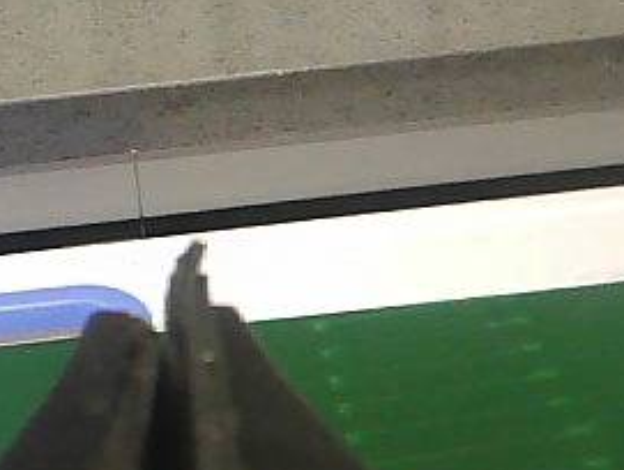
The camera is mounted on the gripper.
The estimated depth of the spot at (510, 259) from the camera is 62 cm.
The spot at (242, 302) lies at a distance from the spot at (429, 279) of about 10 cm.
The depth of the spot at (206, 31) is 64 cm.
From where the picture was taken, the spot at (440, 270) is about 61 cm away.
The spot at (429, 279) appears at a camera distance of 60 cm.
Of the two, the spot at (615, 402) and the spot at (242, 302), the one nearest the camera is the spot at (615, 402).
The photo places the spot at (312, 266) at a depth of 61 cm.
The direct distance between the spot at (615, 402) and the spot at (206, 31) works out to 33 cm.
